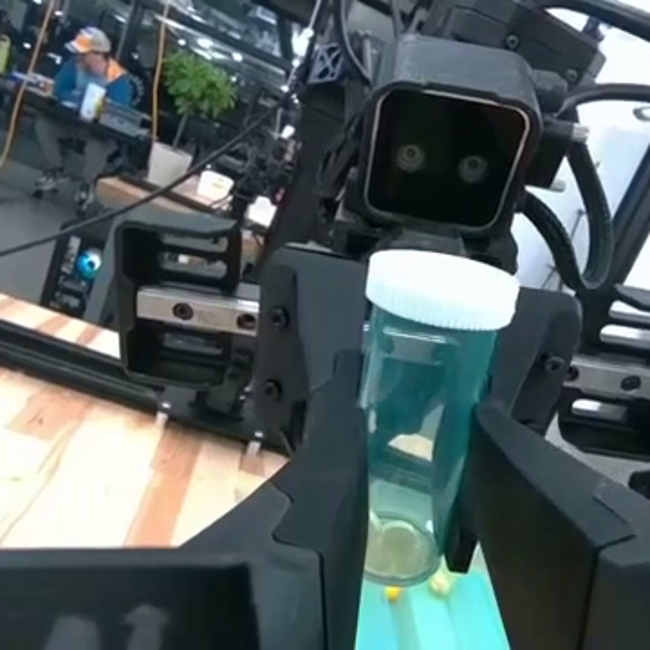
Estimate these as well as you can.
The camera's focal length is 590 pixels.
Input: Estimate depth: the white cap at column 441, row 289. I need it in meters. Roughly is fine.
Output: The camera is separated from the white cap at column 441, row 289 by 0.09 m.
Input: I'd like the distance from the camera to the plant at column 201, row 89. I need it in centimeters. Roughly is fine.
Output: The plant at column 201, row 89 has a depth from the camera of 200 cm.
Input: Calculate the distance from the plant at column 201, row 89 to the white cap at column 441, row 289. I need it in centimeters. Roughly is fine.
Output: The segment joining the plant at column 201, row 89 and the white cap at column 441, row 289 has a length of 215 cm.
